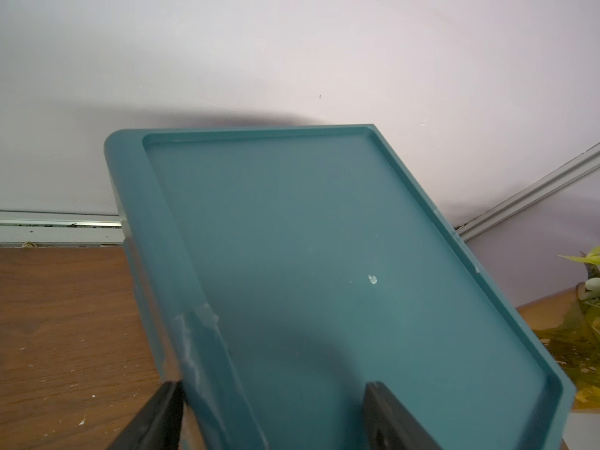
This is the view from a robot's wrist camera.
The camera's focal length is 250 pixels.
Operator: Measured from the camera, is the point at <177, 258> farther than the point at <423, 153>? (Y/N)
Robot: N
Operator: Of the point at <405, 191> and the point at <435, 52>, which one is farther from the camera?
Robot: The point at <435, 52>, it's more distant.
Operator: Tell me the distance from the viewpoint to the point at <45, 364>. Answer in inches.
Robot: Looks like 8.0 in.
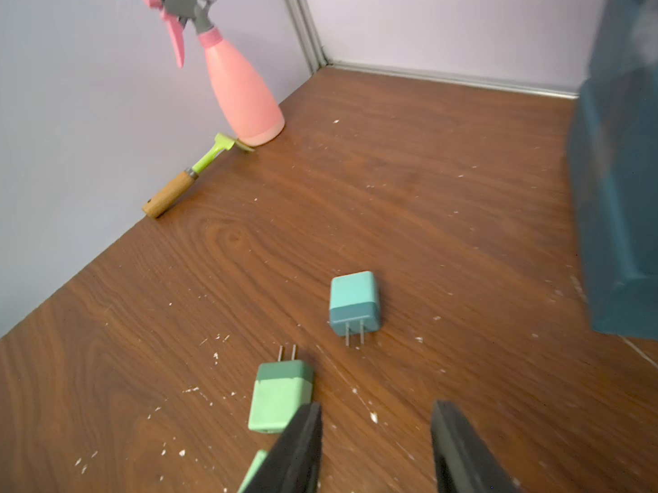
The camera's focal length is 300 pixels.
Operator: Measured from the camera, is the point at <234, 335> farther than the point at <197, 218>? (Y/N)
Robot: N
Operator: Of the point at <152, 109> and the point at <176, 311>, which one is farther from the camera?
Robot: The point at <152, 109>, it's more distant.
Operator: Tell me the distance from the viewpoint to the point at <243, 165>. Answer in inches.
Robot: Looks like 20.1 in.
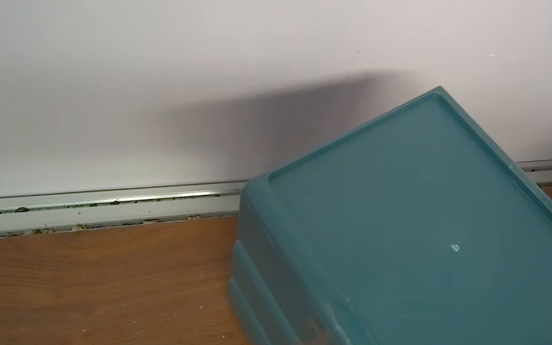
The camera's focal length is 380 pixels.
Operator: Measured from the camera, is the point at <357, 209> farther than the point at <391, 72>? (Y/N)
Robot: N
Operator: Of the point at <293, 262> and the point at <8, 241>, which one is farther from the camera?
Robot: The point at <8, 241>, it's more distant.
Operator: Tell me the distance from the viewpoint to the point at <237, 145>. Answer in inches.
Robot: Looks like 16.8 in.
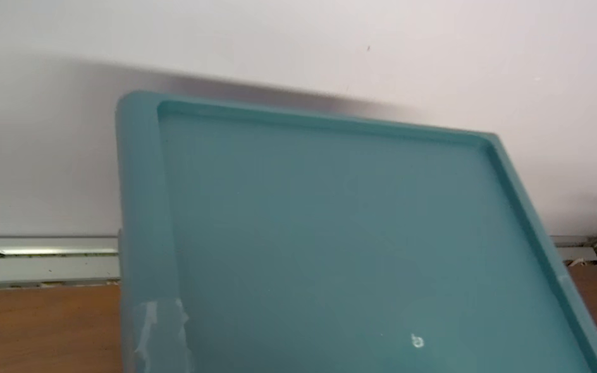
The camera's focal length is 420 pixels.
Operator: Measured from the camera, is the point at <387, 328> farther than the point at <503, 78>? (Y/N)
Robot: N
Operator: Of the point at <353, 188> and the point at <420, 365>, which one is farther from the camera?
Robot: The point at <353, 188>, it's more distant.
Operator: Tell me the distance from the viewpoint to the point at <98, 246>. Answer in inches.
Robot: Looks like 14.1 in.
